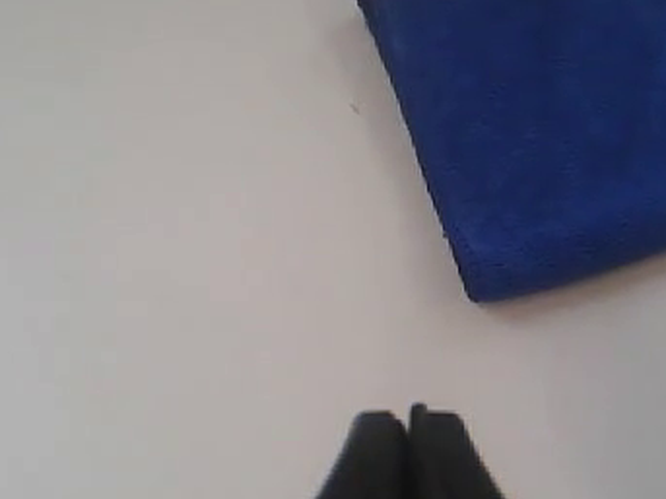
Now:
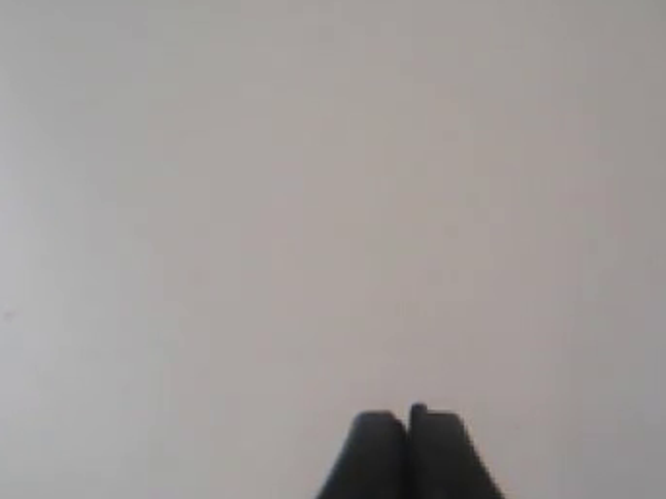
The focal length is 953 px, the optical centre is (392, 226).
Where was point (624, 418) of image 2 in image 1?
out of view
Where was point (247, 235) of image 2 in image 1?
out of view
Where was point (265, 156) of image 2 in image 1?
[52, 434]
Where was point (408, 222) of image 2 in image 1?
[189, 479]
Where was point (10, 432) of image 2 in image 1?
out of view
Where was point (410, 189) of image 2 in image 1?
[185, 443]
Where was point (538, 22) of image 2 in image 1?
[267, 223]
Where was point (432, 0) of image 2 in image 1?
[170, 213]
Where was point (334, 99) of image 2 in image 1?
[102, 353]
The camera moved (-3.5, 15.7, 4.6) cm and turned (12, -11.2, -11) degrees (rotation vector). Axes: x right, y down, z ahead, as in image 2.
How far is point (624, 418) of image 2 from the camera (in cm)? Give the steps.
Same point in image 1: out of view, so can't triangulate
Depth by eye ≈ 24.2 cm
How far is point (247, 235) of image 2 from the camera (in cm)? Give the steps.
Same point in image 1: out of view, so can't triangulate
Depth by eye ≈ 28.6 cm
